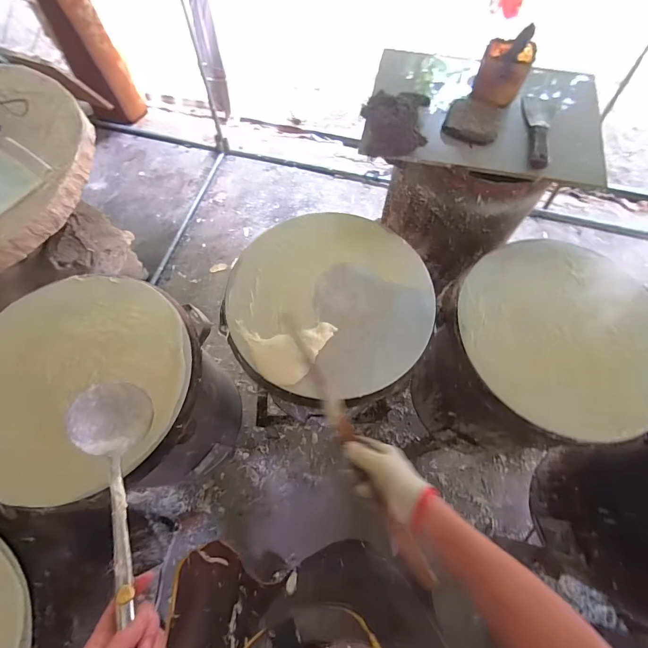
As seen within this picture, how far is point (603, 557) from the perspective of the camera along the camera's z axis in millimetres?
741

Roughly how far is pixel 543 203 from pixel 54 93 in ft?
6.709

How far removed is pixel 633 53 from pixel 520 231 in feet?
2.383

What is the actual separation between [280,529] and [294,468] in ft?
0.657

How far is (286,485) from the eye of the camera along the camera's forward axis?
1.296 meters

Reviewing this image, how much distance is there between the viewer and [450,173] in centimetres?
72.8

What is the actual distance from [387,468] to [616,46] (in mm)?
1790

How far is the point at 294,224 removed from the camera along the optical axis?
734mm

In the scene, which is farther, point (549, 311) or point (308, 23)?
point (308, 23)

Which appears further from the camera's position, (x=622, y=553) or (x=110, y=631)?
(x=622, y=553)

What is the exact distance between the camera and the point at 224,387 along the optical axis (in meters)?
0.905

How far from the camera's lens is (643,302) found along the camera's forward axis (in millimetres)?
655

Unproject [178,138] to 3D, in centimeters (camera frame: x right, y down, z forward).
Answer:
(-86.5, -110.4, 211.9)

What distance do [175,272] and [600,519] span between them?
168.7 cm

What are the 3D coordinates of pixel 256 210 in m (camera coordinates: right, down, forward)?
(-0.343, -0.576, 1.817)

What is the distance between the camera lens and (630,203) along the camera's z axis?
1916 millimetres

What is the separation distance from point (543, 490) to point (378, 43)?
232.7 cm

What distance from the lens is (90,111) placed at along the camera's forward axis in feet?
6.983

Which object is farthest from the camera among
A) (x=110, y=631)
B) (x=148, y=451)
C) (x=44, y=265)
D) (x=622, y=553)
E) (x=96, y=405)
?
(x=44, y=265)

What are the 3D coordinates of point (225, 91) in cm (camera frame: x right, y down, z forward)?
(-58.3, -136.8, 210.3)

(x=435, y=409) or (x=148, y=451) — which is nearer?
(x=148, y=451)

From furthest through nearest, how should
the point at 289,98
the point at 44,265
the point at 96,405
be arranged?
the point at 289,98
the point at 44,265
the point at 96,405

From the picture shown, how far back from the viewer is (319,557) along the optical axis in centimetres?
67.8
